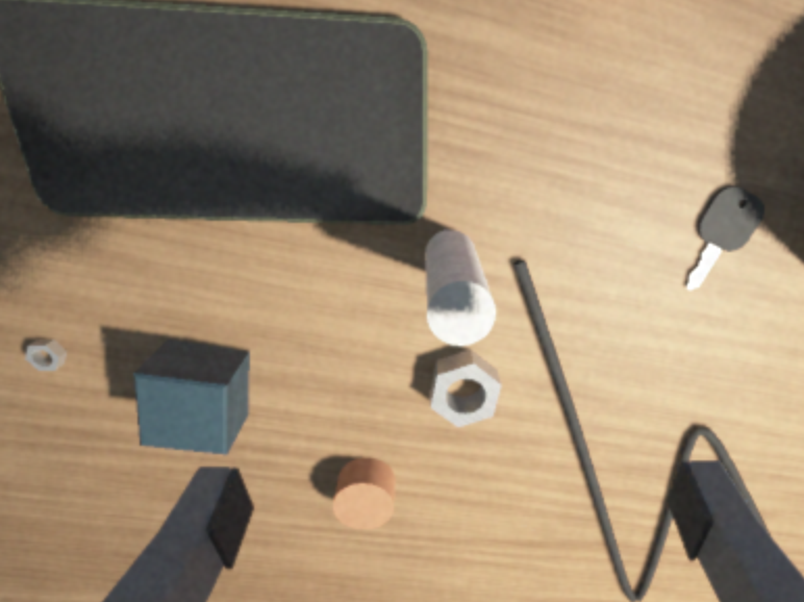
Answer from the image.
the key near 725,228 along-axis offset from the jaw tips = 0.154 meters
distance, fingertips to the cylinder near 457,290 = 0.076 meters
the key near 725,228 offset from gripper (L/R) = 0.125 meters to the right
the cap near 365,494 from gripper fingertips = 0.170 meters
